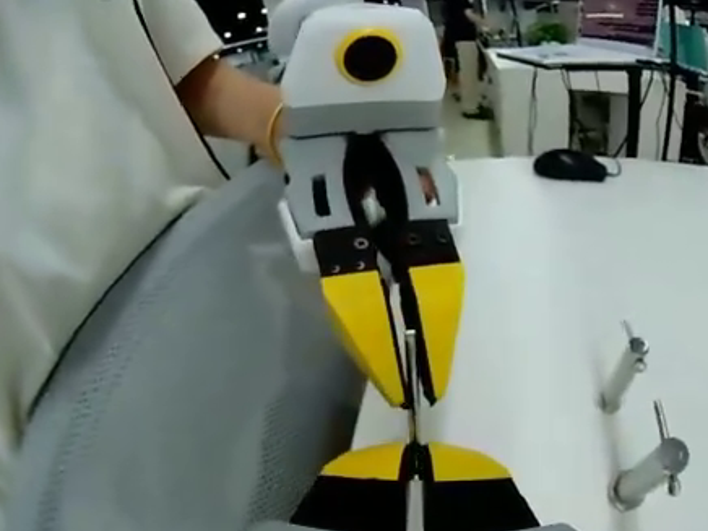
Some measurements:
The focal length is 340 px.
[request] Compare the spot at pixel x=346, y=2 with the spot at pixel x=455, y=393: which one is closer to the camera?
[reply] The spot at pixel x=346, y=2 sits closer.
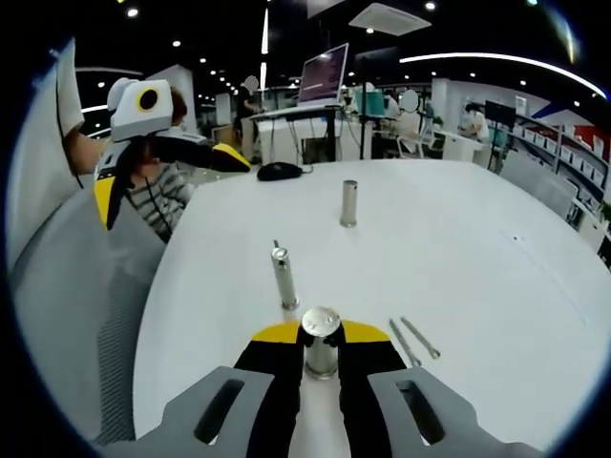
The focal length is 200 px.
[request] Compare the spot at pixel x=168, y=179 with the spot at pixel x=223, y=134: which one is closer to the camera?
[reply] The spot at pixel x=168, y=179 sits closer.
